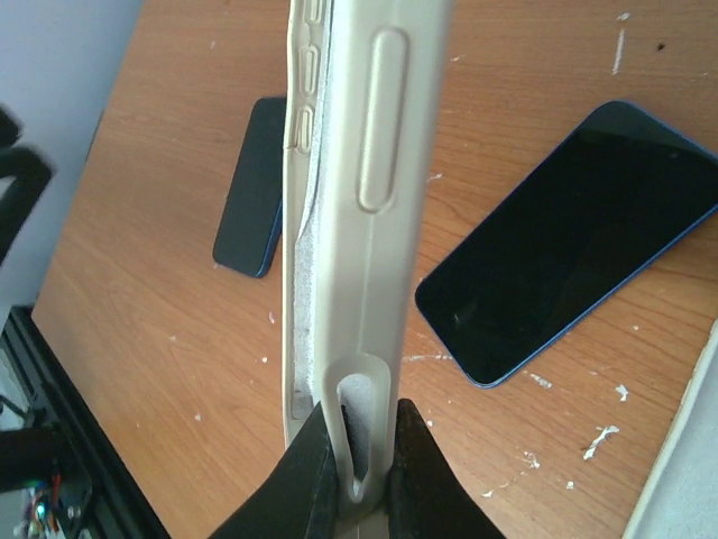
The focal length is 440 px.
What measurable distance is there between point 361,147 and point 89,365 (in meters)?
0.556

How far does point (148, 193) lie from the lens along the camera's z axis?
0.483m

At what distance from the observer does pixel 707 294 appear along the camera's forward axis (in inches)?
7.14

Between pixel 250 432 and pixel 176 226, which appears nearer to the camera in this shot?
pixel 250 432

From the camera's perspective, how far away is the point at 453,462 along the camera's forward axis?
23.2cm

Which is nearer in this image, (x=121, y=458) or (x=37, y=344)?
(x=121, y=458)

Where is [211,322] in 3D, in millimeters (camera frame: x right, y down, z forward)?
(-126, 48, 376)

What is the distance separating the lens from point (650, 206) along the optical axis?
19.3 cm

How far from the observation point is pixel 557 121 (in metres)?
0.231

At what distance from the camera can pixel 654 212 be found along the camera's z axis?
0.192m

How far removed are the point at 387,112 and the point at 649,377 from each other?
0.198m

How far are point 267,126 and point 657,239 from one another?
0.292m

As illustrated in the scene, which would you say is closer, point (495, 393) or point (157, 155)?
point (495, 393)

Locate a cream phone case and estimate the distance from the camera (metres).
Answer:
(359,168), 0.048 metres

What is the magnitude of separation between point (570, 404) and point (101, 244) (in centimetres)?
53.4

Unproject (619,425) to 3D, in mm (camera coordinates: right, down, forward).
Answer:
(115, 69, 191)

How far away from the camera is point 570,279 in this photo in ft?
0.679

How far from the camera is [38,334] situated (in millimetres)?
606
